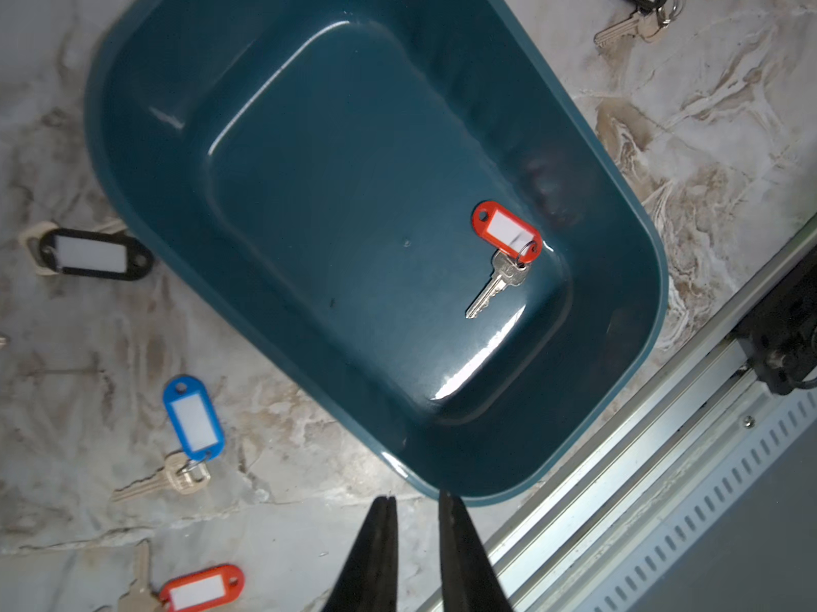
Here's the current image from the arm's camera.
(1) To get the blue-tagged key near <186, 396> sliding away from the red-tagged key near <513, 236>, which side of it do I hit, right or left, camera view?
Solution: right
(2) A tight bounding box around the red-tagged key near <513, 236> must grow to also include the blue-tagged key near <186, 396>. Which side edge has to be pushed outward, the left or right one?
Solution: left
